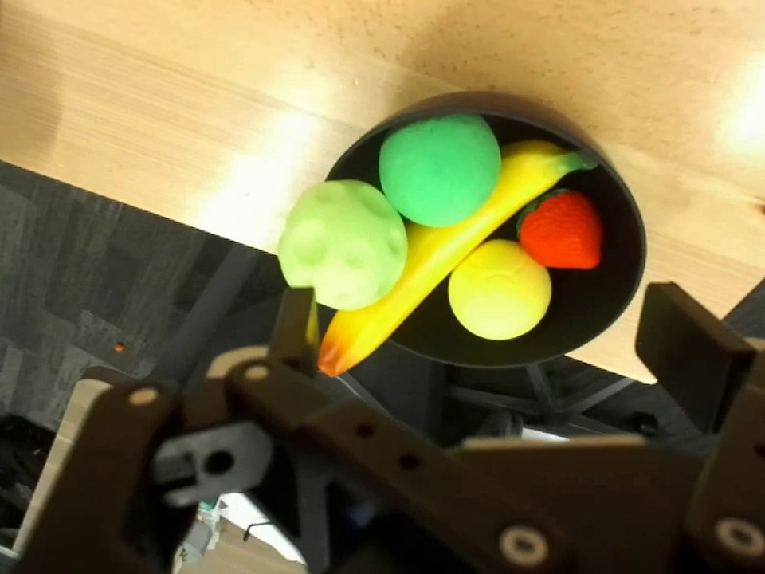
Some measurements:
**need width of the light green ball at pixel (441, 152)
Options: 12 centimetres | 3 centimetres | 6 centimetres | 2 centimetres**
6 centimetres

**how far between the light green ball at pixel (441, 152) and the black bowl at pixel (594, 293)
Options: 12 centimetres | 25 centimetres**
12 centimetres

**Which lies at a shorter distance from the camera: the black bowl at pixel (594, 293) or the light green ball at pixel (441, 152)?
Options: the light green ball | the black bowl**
the light green ball

